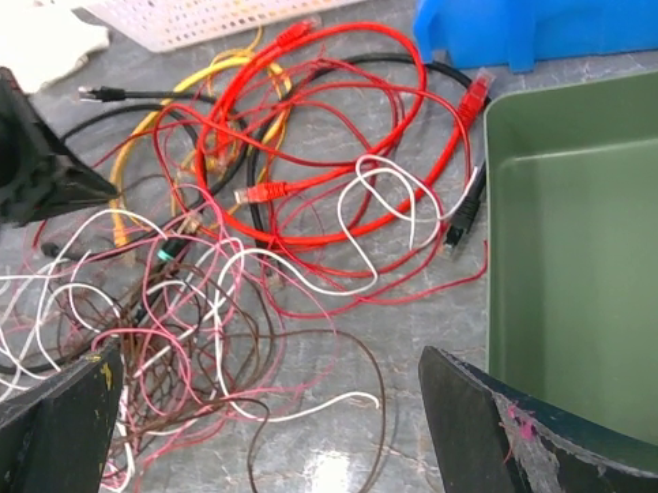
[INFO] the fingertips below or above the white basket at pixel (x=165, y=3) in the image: Below
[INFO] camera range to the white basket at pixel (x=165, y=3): 18 in
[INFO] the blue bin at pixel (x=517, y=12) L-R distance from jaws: Right by 6 in
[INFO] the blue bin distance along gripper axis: 10 in
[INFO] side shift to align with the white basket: Left by 4 in
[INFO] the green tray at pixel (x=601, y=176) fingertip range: 11 in
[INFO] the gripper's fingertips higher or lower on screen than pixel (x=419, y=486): Higher
